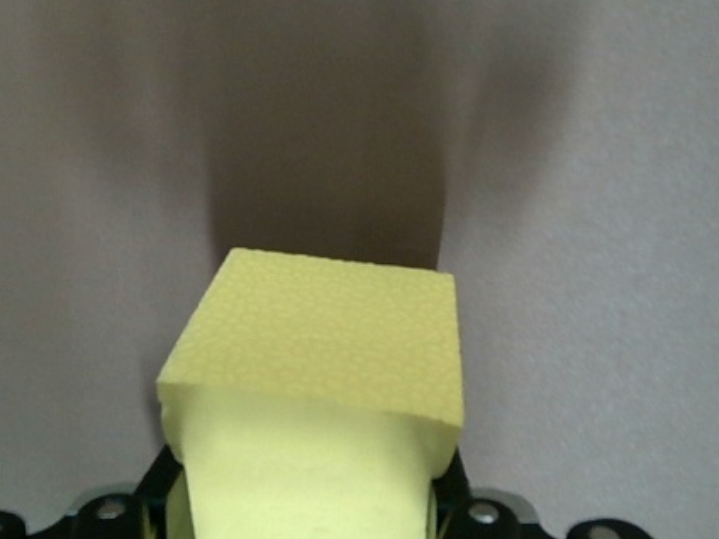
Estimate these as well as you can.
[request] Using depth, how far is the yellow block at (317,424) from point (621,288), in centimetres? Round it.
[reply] 10 centimetres
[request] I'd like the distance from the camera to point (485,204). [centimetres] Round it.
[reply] 18 centimetres
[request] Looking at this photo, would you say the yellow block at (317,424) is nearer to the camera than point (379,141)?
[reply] yes
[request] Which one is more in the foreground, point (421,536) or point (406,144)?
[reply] point (421,536)
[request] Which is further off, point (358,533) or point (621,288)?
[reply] point (621,288)
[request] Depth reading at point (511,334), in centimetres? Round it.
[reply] 20 centimetres
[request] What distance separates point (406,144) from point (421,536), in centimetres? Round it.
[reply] 10 centimetres
